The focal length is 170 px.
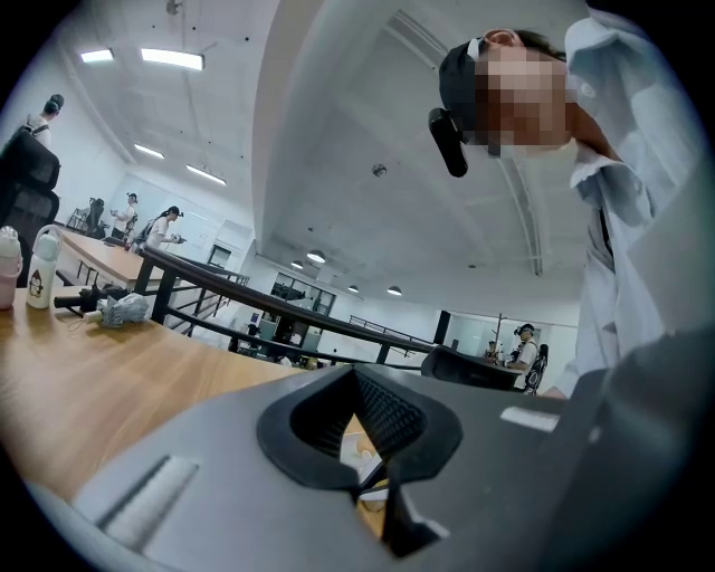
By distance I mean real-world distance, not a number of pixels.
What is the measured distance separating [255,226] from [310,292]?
367.4 cm

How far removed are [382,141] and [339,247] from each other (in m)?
4.354

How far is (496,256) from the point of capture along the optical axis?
367.7 cm

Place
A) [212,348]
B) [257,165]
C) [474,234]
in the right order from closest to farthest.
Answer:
[212,348], [257,165], [474,234]

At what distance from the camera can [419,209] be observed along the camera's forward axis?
10.997 ft

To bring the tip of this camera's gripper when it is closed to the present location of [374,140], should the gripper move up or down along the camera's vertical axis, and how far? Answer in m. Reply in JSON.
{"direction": "up", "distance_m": 2.240}

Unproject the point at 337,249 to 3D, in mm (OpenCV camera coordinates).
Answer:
(-568, -1117, 6519)

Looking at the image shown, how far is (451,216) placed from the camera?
10.369ft

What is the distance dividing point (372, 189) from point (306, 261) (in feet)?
14.109

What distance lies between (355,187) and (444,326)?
17.802ft

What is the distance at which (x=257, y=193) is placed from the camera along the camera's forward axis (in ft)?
6.876

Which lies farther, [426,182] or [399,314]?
[399,314]

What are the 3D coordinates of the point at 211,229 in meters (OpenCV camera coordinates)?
(-4.128, -1.425, 3.997)

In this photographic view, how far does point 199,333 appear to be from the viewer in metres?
1.713

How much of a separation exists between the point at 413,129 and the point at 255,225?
3.626 metres

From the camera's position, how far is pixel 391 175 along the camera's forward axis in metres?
2.794

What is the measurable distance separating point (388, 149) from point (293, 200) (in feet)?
9.984

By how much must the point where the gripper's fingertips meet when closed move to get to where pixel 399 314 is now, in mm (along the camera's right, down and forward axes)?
(1790, 1344, 6121)

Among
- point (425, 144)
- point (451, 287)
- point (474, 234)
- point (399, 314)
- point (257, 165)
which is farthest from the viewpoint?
point (399, 314)

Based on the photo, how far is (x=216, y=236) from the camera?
13.315 ft

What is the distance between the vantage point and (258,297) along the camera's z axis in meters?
0.776

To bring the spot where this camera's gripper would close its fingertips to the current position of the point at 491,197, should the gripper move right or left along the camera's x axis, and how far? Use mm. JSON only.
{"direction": "right", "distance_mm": 2451}

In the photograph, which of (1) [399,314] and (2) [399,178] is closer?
(2) [399,178]

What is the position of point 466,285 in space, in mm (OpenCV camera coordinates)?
(3731, 242, 4894)

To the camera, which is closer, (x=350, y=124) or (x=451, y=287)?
(x=350, y=124)

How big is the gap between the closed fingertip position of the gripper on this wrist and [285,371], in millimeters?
686

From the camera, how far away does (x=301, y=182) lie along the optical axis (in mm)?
3600
